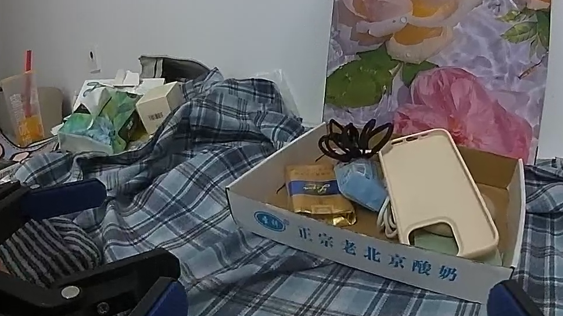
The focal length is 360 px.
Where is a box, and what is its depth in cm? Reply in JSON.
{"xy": [160, 100], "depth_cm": 48.3}
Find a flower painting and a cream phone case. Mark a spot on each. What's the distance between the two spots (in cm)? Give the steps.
Flower painting: pixel (440, 27), depth: about 39.9 cm
Cream phone case: pixel (430, 184), depth: about 29.8 cm
Difference in the image plane: about 19.7 cm
Depth difference = 39.9 - 29.8 = 10.1 cm
Distance = sqrt(difference in the image plane^2 + depth difference^2) = sqrt(19.7^2 + 10.1^2) = 22.1 cm
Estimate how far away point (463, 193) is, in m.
0.282
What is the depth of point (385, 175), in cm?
31.4
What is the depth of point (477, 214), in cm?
26.3
